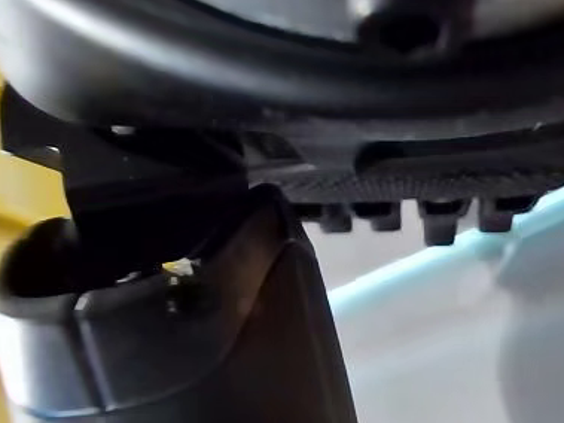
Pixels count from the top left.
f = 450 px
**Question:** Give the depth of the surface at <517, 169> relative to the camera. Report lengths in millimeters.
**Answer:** The range from the camera to the surface at <517, 169> is 74 mm.

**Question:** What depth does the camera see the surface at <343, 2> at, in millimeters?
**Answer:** Seen from the camera, the surface at <343, 2> lies at a depth of 53 mm.

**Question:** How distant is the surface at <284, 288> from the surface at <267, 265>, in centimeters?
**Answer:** The real-world distance between the surface at <267, 265> and the surface at <284, 288> is approximately 0.4 cm.

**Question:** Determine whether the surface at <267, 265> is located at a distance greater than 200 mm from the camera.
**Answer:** Nope.

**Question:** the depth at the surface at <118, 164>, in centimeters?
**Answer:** Seen from the camera, the surface at <118, 164> lies at a depth of 7.9 cm.

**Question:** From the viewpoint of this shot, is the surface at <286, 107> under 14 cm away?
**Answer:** Yep.

